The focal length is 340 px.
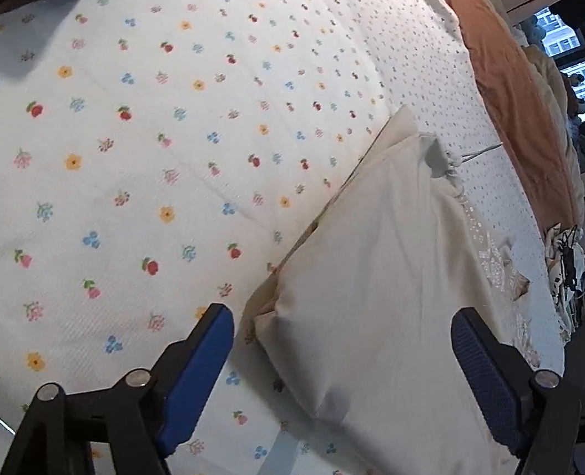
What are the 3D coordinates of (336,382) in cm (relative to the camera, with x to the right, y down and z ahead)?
(2.2, 7.8, 17.1)

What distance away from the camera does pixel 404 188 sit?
272 mm

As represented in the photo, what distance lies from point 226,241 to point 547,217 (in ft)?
3.629

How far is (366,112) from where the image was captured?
29.6cm

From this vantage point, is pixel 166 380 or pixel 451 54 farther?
pixel 451 54

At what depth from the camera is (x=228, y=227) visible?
6.90 inches

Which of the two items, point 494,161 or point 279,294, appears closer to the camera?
point 279,294

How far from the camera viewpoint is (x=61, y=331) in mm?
108

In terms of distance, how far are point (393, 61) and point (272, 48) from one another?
24.3cm

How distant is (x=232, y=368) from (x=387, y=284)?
118 mm

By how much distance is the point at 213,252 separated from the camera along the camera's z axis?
0.545 ft

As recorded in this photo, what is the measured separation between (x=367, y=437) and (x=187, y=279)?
0.133m

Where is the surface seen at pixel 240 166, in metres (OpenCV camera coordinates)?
(-0.029, -0.039, 0.188)

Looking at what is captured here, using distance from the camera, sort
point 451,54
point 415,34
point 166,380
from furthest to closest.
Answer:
point 451,54 → point 415,34 → point 166,380

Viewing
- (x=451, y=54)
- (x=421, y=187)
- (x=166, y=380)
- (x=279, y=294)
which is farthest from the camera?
(x=451, y=54)

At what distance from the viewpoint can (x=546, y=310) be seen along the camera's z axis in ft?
2.173

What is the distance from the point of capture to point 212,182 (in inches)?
6.83

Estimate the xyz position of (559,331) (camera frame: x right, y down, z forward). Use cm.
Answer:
(77.5, 29.4, 76.5)

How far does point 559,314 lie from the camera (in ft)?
2.574

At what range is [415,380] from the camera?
0.213 m

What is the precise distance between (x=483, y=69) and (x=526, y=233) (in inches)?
16.44

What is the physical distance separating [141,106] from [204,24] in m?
0.083

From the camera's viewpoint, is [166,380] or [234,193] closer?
[166,380]
